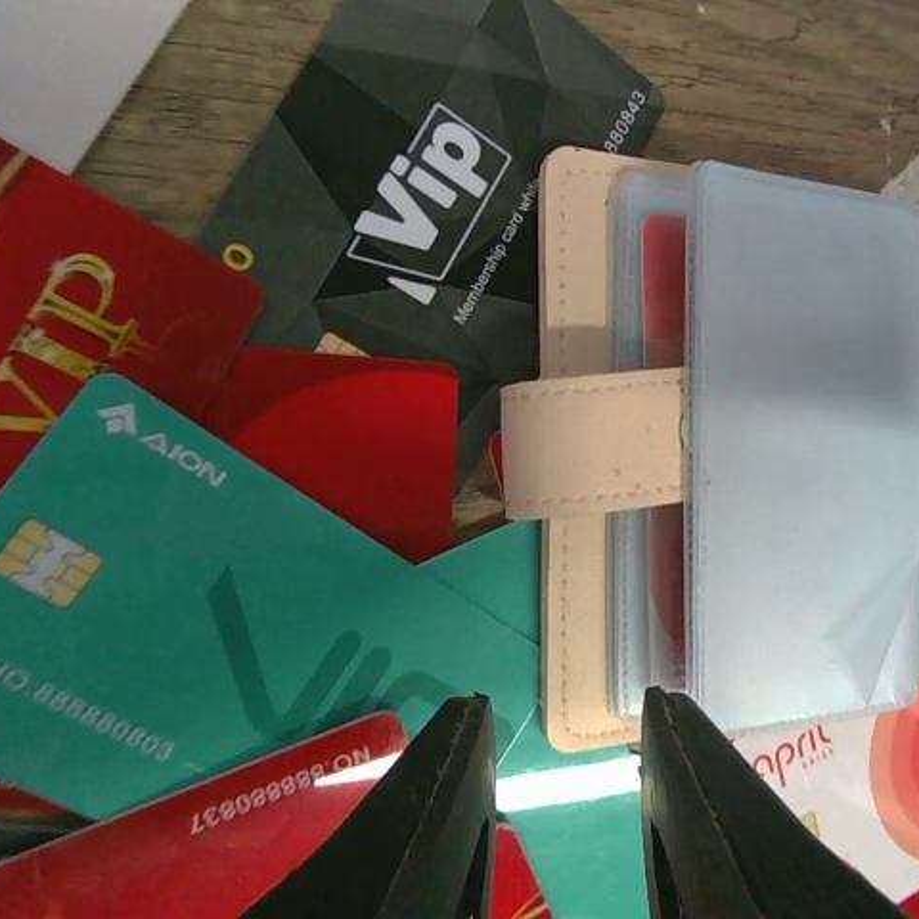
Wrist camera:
The red VIP card near (358, 431) is the target; the vertical direction the black VIP card near (380, 205) needs to travel in the image is down.
Side of the red VIP card near (358, 431) the gripper is on (as seen in the image): right
Horizontal direction the black VIP card near (380, 205) must be moved in the image to align with the gripper: right.
